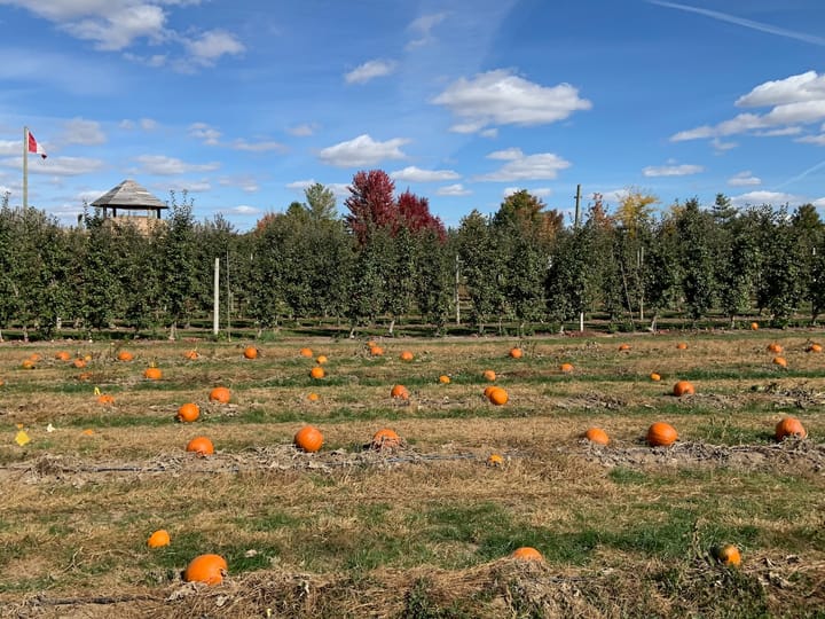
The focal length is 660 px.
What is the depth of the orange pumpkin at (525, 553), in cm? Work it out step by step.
Edge pixels: (511, 554), (543, 555)
Real span ≈ 22.3 cm
Span in the image = √((543 − 511)² + (555 − 554)²) = 32 px
Distance from the camera = focal length × real span / span in the image = 660 × 22.3 / 32 = 459.9 cm
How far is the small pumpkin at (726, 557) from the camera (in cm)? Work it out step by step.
Edge pixels: (710, 554), (741, 554)
Real span ≈ 21.6 cm
Span in the image = 741 − 710 = 31 px
Distance from the camera = focal length × real span / span in the image = 660 × 21.6 / 31 = 459.9 cm
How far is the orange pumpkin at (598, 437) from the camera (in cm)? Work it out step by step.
Edge pixels: (585, 432), (609, 439)
Real span ≈ 31.0 cm
Span in the image = √((609 − 585)² + (439 − 432)²) = 25 px
Distance from the camera = focal length × real span / span in the image = 660 × 31.0 / 25 = 818.4 cm
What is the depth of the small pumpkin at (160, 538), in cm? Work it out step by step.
Edge pixels: (147, 539), (170, 539)
Real span ≈ 18.4 cm
Span in the image = 170 − 147 = 23 px
Distance from the camera = focal length × real span / span in the image = 660 × 18.4 / 23 = 528.0 cm
